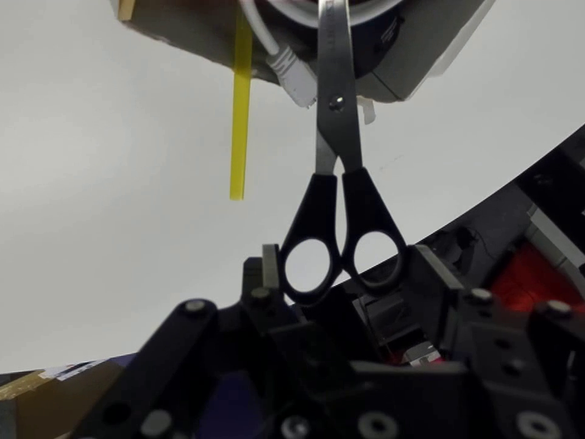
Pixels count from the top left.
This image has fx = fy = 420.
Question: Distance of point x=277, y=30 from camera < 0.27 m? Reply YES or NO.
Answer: YES

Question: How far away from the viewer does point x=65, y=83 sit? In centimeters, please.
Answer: 25.6

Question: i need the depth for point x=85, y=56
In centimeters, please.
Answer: 24.9

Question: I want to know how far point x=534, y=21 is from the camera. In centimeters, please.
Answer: 41.1

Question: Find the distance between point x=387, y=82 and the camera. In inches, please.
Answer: 10.3

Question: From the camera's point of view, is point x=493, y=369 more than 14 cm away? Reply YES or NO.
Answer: NO

